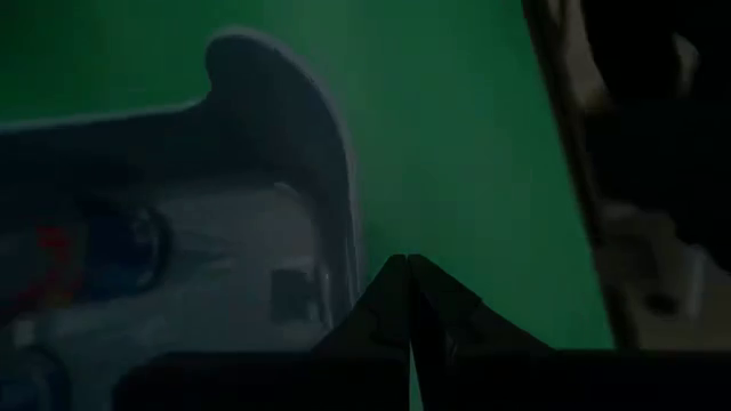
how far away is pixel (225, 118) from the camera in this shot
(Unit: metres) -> approx. 0.151 metres
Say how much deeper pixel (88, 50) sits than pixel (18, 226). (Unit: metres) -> approx. 0.041 metres
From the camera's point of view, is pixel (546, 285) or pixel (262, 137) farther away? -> pixel (546, 285)
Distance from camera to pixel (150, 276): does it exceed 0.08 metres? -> yes
